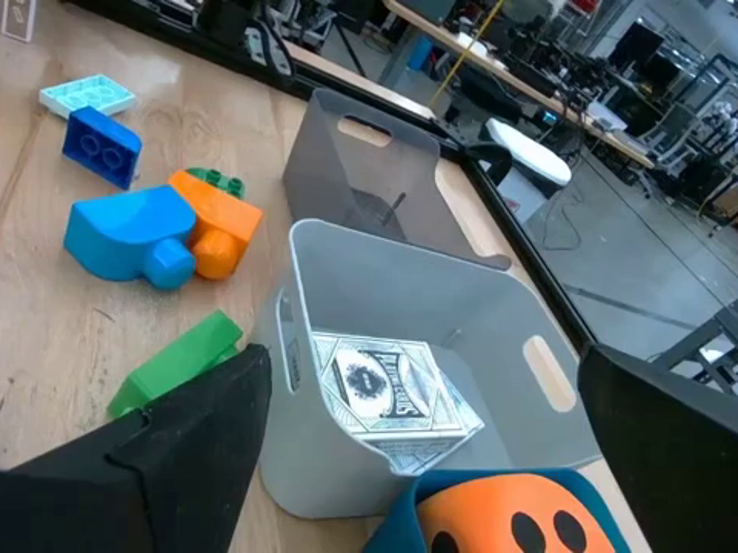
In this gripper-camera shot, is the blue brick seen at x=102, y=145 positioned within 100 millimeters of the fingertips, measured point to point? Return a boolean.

false

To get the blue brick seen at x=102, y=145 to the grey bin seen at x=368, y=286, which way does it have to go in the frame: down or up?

down

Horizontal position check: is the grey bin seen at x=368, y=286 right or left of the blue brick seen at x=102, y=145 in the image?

right

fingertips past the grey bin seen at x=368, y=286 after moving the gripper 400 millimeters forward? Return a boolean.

true

